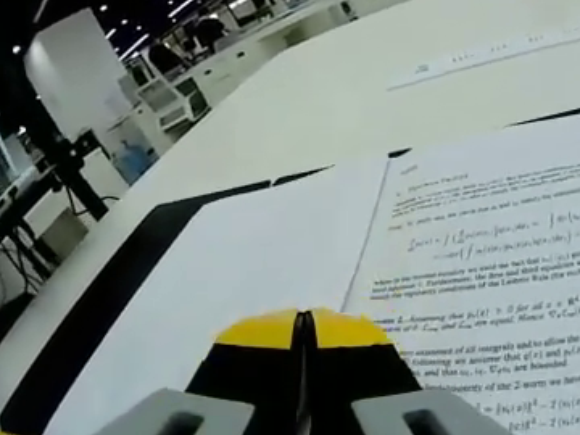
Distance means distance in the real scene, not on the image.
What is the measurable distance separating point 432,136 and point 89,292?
0.340 m

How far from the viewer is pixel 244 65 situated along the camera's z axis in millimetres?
2352

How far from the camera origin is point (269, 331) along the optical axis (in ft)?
0.315

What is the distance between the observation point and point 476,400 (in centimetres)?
7.9

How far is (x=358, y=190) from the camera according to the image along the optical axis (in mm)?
194

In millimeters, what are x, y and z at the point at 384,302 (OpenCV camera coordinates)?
(36, 34, 128)

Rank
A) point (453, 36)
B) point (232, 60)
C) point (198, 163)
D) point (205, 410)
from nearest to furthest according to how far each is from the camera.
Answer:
point (205, 410)
point (453, 36)
point (198, 163)
point (232, 60)

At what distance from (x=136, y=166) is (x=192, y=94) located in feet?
3.764

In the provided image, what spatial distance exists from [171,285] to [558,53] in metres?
0.362

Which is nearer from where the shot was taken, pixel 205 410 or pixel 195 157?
pixel 205 410

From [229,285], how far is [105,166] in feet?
6.592

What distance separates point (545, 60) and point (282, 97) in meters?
0.373

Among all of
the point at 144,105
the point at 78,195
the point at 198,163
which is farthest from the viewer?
the point at 144,105

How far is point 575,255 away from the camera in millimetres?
89

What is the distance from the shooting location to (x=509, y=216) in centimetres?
12.0

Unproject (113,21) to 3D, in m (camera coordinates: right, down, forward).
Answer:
(-3.007, -3.141, 4.430)

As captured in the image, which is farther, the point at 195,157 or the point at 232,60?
the point at 232,60

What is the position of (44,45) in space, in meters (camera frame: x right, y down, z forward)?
(-3.344, -2.132, 3.241)

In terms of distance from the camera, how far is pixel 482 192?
0.138 m

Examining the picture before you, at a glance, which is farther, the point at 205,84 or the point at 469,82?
the point at 205,84

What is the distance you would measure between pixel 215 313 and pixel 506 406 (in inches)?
5.93

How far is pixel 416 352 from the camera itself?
104 millimetres

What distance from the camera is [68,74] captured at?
3.583m
